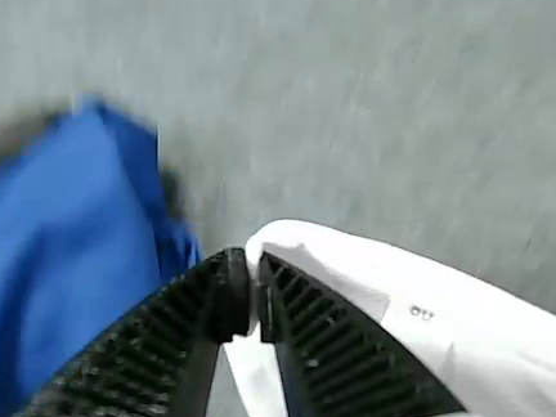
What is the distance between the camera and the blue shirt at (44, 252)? 12.6 inches
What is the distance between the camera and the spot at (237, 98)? 16.3 inches
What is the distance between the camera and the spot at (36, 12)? 19.3 inches
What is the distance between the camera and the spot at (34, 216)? 12.8 inches
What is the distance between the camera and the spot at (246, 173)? 15.0 inches
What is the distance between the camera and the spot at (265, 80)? 16.4 inches
